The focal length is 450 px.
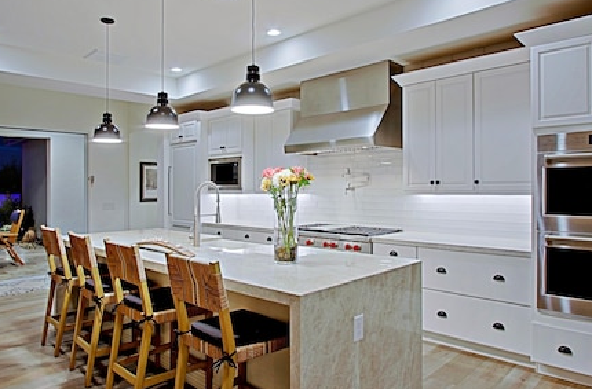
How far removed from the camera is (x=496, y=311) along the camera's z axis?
136 inches

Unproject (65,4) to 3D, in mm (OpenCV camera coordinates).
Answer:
(-1934, -1593, 3645)

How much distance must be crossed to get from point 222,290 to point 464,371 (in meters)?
2.18

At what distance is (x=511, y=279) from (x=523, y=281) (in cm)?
8

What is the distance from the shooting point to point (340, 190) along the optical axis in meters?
5.10

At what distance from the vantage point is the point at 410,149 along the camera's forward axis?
421 cm

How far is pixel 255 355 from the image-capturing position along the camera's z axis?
204cm

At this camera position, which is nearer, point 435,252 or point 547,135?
point 547,135

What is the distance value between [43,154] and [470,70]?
744 cm

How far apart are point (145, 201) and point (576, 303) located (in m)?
6.49

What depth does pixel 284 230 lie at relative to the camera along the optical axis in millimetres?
2724

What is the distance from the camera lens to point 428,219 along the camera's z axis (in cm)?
442

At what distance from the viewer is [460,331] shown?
3657 millimetres

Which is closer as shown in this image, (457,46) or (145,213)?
(457,46)

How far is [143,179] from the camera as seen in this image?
7.70m

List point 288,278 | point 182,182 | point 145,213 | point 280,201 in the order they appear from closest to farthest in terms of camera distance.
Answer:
1. point 288,278
2. point 280,201
3. point 182,182
4. point 145,213

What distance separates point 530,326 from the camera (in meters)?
3.29

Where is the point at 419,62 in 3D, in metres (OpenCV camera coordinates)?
(1.20, -1.30, 4.45)

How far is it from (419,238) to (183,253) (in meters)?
2.05

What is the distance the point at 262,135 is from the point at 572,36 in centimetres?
332

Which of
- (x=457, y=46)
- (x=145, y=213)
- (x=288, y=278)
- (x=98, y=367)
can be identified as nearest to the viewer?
(x=288, y=278)

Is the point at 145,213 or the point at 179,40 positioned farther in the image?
the point at 145,213

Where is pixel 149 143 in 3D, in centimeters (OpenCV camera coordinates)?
(-256, -89, 773)
